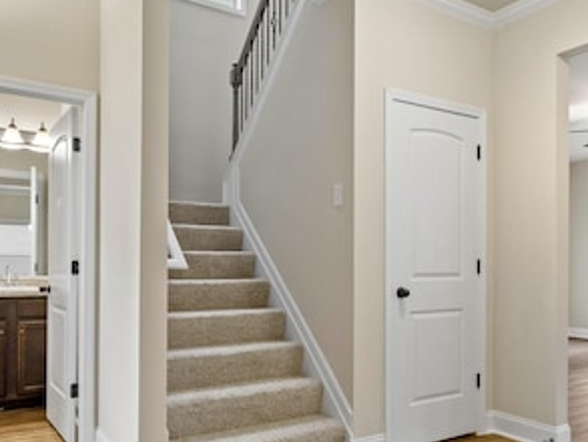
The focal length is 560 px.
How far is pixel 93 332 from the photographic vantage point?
3.47 metres

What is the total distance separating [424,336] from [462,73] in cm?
175

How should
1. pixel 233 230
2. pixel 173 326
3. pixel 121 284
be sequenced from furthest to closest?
pixel 233 230, pixel 173 326, pixel 121 284

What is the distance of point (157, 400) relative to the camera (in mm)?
2646

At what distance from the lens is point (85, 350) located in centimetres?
346

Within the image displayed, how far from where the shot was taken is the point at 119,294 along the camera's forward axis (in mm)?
2992

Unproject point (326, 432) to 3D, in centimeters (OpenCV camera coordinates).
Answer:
(19, 122, 310)

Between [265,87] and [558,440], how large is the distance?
330 cm

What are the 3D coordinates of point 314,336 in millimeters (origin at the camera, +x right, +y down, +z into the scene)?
(144, 760, 3567)

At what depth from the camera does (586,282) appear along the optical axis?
8460mm

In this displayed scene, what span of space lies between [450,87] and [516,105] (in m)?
0.46

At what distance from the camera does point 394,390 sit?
10.6 ft

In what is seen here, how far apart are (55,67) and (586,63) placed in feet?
13.3

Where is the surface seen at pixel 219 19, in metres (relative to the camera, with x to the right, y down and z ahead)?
(-0.71, -2.03, 6.10)

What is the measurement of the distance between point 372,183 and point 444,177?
0.59m

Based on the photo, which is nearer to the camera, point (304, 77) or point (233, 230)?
point (304, 77)

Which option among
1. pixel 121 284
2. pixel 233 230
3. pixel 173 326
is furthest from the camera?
pixel 233 230

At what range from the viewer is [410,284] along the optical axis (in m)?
3.35

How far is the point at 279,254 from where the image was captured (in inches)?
162

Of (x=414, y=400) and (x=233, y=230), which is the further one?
(x=233, y=230)

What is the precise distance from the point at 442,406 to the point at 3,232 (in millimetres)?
4004

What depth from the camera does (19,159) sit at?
5.27 m
